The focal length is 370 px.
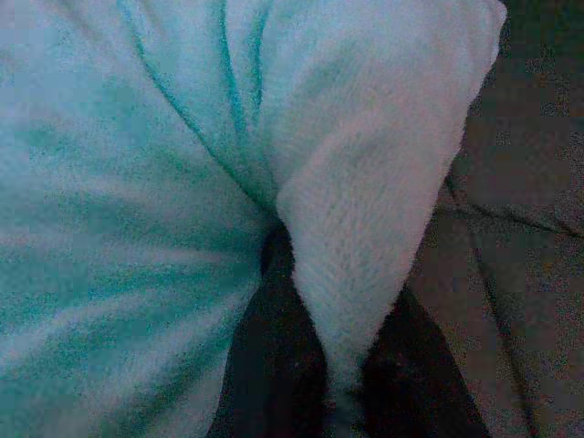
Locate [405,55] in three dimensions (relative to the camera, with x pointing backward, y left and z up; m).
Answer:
(-0.064, -0.020, 0.028)

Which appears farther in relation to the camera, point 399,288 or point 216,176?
point 216,176

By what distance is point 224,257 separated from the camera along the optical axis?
0.089 m

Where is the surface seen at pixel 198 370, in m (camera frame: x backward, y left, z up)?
(-0.076, 0.019, -0.032)

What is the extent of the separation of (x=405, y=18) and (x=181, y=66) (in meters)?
0.048

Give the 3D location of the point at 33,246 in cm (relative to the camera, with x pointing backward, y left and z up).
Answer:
(-6.8, 4.8, -0.6)

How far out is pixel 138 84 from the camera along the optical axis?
81 millimetres

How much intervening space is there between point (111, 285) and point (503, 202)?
26.6cm

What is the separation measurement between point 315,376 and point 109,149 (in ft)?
0.198

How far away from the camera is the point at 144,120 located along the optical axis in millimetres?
80

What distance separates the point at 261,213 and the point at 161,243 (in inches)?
0.97

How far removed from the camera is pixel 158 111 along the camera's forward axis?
8.2 centimetres

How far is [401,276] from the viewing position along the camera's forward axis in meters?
0.060

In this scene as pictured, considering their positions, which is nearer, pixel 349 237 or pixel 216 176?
pixel 349 237

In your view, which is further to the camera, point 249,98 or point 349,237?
point 249,98

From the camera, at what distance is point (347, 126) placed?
6.0 centimetres

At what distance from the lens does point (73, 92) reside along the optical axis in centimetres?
7.8

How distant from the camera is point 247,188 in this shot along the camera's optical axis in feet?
0.291

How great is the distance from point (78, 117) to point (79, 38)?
0.019m

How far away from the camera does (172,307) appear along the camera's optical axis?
79 millimetres
